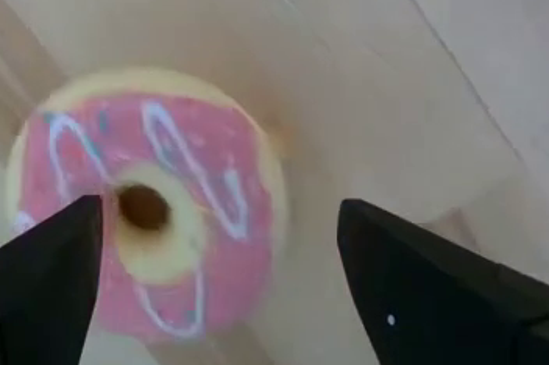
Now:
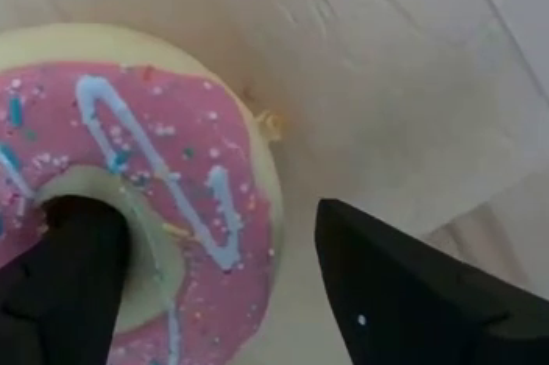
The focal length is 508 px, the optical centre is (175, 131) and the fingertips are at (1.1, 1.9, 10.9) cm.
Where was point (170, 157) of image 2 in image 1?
[201, 160]
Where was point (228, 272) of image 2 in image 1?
[238, 241]
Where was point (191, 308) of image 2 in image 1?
[212, 267]
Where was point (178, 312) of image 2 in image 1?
[203, 270]
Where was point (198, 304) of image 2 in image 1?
[217, 264]
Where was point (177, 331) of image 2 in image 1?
[202, 285]
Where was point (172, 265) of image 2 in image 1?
[199, 234]
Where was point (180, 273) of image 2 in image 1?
[204, 240]
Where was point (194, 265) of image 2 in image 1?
[214, 235]
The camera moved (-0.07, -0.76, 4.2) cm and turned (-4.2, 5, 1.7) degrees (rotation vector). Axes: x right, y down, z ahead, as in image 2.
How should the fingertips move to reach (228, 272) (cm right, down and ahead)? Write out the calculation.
Same point in image 1: (238, 241)
Lens distortion: small
With the camera's turn undone = (238, 241) rotated by (4.2, -5, -1.7) degrees = (195, 201)
Shift in y = 201 - 272 = -71 px
Pixels from centre = 201 - 131 = 70 px
Depth = (focal length · move down - pixels from centre · move ahead) / shift = (508 · (-0.76) - 70 · 4.2) / (-71) = (-386.08 - 294) / (-71) = -680.08 / (-71) = 9.6 cm
Right of the camera = (x - centre x) · depth / focal length = (228 - 175) · 9.6 / 508 = 1.0 cm
Down from the camera = (y - centre y) · depth / focal length = (272 - 131) · 9.6 / 508 = 2.7 cm
From the fingertips = (right, down, depth) - fingertips = (1.0, 2.7, 9.6) - (1.1, 1.9, 10.9) = (-0.1, 0.8, -1.3) cm
If I closed now, would that point be between the fingertips? yes
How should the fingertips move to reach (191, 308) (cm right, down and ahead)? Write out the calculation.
Same point in image 1: (212, 267)
Lens distortion: small
With the camera's turn undone = (212, 267) rotated by (4.2, -5, -1.7) degrees = (171, 227)
Shift in y = 227 - 308 = -81 px
Pixels from centre = 227 - 131 = 96 px
Depth = (focal length · move down - pixels from centre · move ahead) / shift = (508 · (-0.76) - 96 · 4.2) / (-81) = (-386.08 - 403.2) / (-81) = -789.28 / (-81) = 9.7 cm
Right of the camera = (x - centre x) · depth / focal length = (191 - 175) · 9.7 / 508 = 0.3 cm
Down from the camera = (y - centre y) · depth / focal length = (308 - 131) · 9.7 / 508 = 3.4 cm
From the fingertips = (right, down, depth) - fingertips = (0.3, 3.4, 9.7) - (1.1, 1.9, 10.9) = (-0.8, 1.5, -1.2) cm
If I closed now, would that point be between the fingertips? maybe
